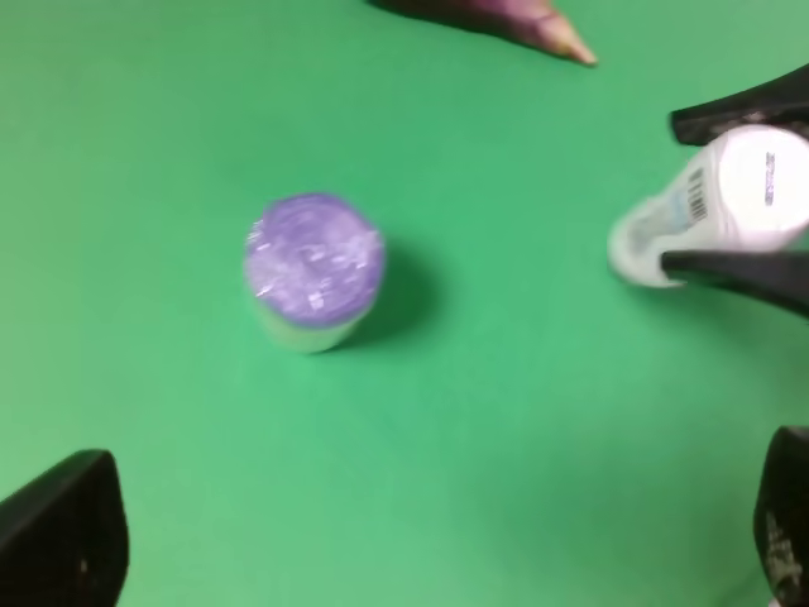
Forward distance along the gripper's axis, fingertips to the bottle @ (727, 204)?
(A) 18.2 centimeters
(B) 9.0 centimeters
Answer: (A) 18.2 centimeters
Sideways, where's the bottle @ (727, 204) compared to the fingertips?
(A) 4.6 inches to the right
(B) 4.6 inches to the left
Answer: (A) 4.6 inches to the right
